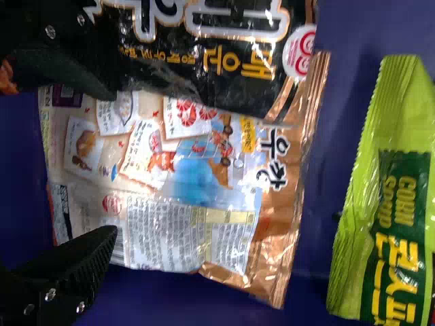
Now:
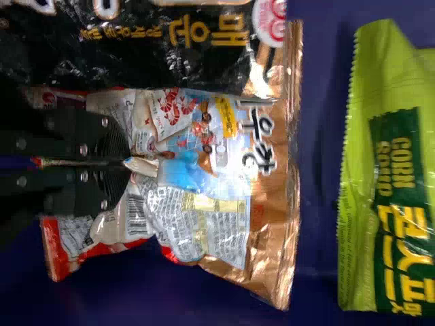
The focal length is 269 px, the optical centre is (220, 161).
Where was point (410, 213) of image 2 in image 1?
[405, 247]
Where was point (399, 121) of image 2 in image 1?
[409, 162]
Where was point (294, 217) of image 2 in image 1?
[294, 230]
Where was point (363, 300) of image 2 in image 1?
[349, 310]
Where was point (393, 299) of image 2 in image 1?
[376, 314]
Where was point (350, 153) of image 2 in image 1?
[357, 179]
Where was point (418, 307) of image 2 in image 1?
[397, 324]
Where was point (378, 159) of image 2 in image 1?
[383, 190]
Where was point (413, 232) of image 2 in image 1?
[404, 264]
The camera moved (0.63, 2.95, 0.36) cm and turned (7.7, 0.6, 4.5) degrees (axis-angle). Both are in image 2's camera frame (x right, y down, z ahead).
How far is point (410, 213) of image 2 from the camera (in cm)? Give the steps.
In image 1: (405, 247)
Lens distortion: small
Without the rotation = (405, 247) rotated by (-7.7, -0.6, -4.5) degrees = (418, 272)
Shift in y = 272 - 213 = 59 px
Pixels from centre = 272 - 161 = 111 px
Depth = (focal length × move down - pixels from centre × move ahead) / shift = (269 × 2.95 - 111 × 0.36) / 59 = (793.55 - 39.96) / 59 = 753.59 / 59 = 12.8 cm
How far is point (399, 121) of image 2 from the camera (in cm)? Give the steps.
In image 1: (409, 162)
Lens distortion: small
Without the rotation = (409, 162) rotated by (-7.7, -0.6, -4.5) degrees = (407, 183)
Shift in y = 183 - 121 = 62 px
Pixels from centre = 183 - 161 = 22 px
Depth = (focal length × move down - pixels from centre × move ahead) / shift = (269 × 2.95 - 22 × 0.36) / 62 = (793.55 - 7.92) / 62 = 785.63 / 62 = 12.7 cm
